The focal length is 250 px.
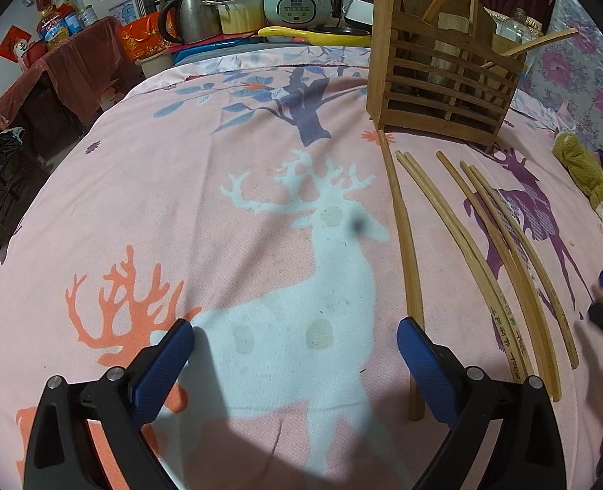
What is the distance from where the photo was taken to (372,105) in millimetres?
216

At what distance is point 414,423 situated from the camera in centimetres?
8.5

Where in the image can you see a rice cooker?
(294, 1)

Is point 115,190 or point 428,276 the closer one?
point 428,276

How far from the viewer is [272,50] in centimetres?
36.0

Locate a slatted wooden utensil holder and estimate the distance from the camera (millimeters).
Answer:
[437,83], 166 millimeters

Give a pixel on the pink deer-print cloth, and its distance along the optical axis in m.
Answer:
[213,176], 0.169 m

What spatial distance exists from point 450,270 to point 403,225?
0.131 ft

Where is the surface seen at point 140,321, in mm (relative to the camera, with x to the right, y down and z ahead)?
(-85, 40, 109)

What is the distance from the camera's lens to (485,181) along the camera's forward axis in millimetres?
173

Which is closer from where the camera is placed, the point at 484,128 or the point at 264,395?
the point at 264,395

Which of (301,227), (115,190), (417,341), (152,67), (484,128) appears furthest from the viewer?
(152,67)

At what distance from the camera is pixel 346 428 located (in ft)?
0.28

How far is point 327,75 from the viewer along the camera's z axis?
292 mm

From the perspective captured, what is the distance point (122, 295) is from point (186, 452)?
0.09 meters

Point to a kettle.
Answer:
(188, 13)

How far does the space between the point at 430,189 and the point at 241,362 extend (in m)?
0.17

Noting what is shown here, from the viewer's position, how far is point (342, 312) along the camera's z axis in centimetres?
11.7

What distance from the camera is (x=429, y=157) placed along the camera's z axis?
0.618 ft

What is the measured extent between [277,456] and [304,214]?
0.13 meters

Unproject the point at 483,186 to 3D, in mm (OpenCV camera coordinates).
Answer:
(159, -52, 173)
